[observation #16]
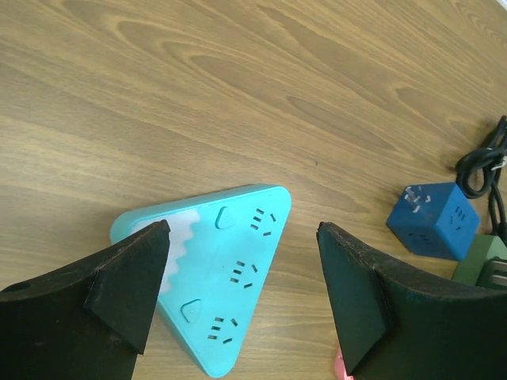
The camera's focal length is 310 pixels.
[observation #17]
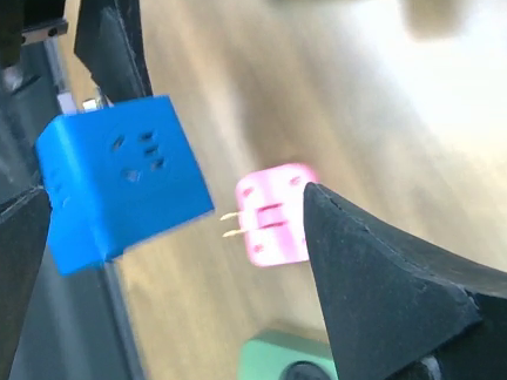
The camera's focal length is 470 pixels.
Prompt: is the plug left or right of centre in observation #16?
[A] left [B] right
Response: [B]

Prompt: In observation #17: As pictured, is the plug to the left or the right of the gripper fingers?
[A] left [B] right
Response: [A]

